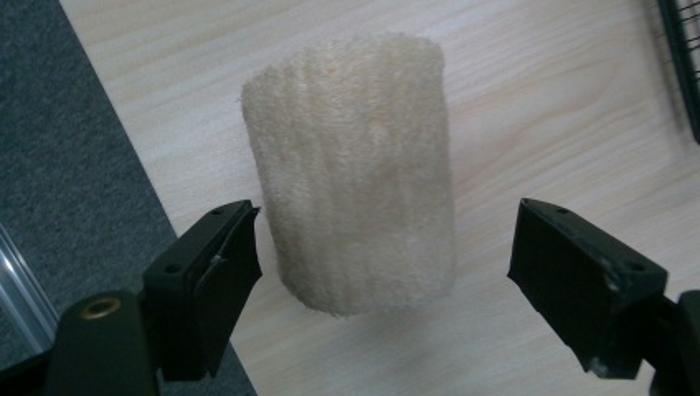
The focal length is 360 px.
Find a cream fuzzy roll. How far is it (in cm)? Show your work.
Location: (345, 109)
Opposite edges: (338, 42), (370, 311)
Size in pixels = √((370 - 338)² + (311 - 42)²) = 271 px
True size ≈ 7.5 cm
Distance = focal length × true size / size in pixels = 360 × 7.5 / 271 = 10.0 cm
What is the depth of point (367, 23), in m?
0.149
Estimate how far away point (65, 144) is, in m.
0.781
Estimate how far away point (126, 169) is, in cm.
79.1
